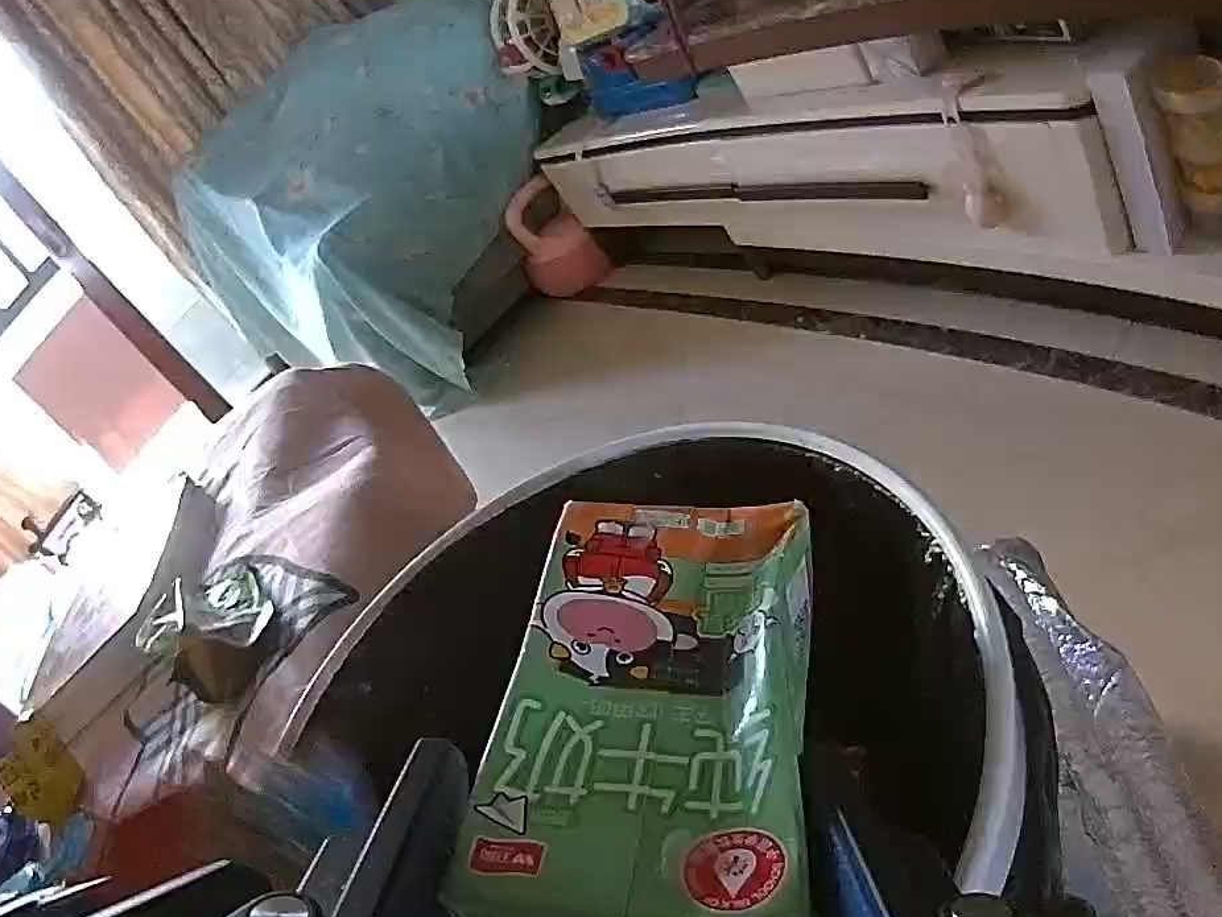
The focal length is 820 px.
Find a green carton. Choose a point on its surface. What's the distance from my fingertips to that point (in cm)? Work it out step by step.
Where the fingertips would meet: pixel (627, 778), depth: about 12.9 cm
Green carton: pixel (630, 838), depth: about 10.2 cm
Ahead = object depth - fingertip depth = 10.2 - 12.9 = -2.7 cm
Right of the fingertips: about 0.0 cm
Down from the fingertips: about 0.1 cm
Straight-line distance = sqrt(ahead^2 + right^2 + down^2) = sqrt((-2.7)^2 + 0.0^2 + 0.1^2) = 2.7 cm
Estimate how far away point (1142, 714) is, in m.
0.367
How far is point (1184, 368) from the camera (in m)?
0.722
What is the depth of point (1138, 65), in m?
0.568
